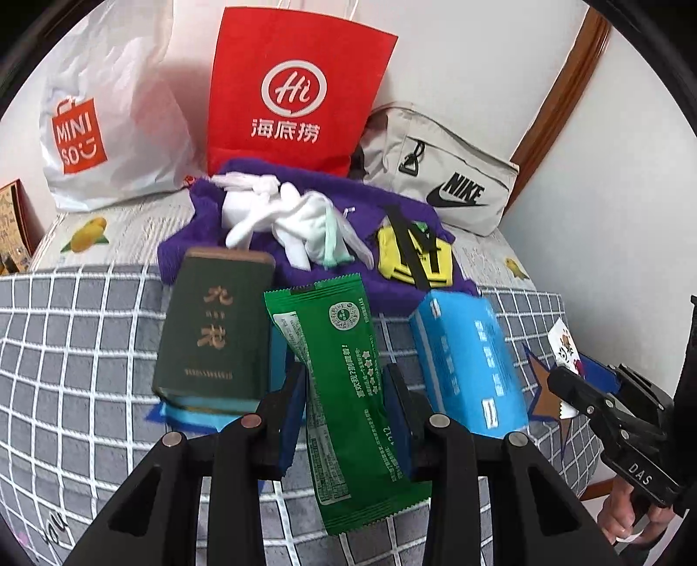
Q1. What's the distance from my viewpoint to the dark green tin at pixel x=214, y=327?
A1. 0.162 m.

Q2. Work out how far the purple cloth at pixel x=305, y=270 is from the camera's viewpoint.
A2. 0.241 m.

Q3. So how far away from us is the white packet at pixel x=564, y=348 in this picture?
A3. 0.136 m.

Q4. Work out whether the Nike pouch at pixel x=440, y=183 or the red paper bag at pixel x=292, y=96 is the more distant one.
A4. The Nike pouch.

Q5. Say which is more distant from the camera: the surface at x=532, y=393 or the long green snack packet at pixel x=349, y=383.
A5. The surface at x=532, y=393.

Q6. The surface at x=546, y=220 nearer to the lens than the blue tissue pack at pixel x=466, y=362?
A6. No.

